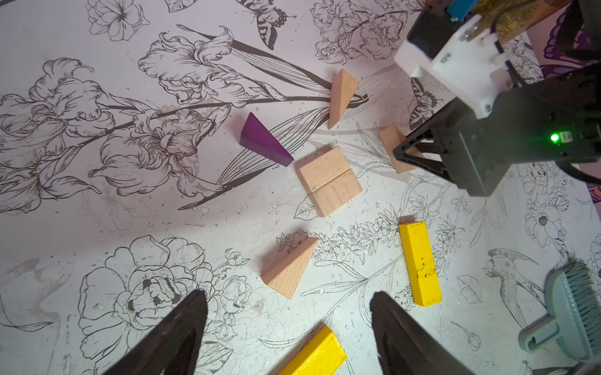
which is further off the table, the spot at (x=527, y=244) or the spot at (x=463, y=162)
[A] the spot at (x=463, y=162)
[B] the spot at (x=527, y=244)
A
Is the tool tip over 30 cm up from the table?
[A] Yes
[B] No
B
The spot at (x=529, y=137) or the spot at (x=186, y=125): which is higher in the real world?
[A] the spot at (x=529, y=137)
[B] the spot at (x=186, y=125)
A
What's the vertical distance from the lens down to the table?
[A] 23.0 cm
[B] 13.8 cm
A
